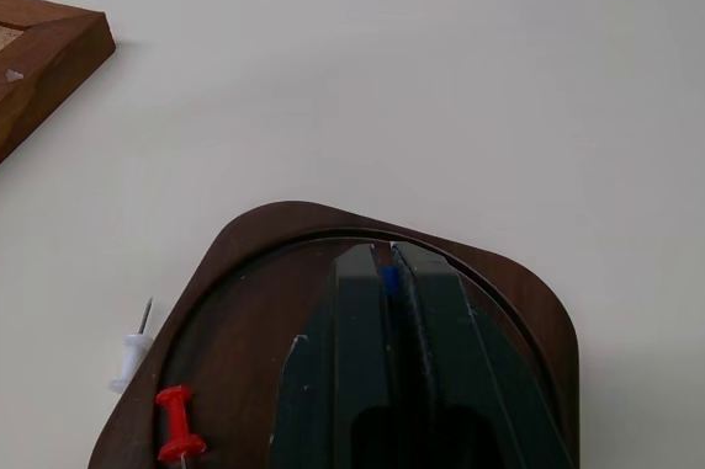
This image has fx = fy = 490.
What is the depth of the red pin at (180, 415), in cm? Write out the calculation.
Real size ≈ 1.6 cm
Edges: (179, 385), (182, 462)
Size in the image = √((182 - 179)² + (462 - 385)²) = 77 px
Distance from the camera = focal length · real size / size in the image = 490 · 1.6 / 77 = 10.2 cm
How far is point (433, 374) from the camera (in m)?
0.060
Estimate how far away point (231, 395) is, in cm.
11.3
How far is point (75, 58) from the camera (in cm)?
18.2
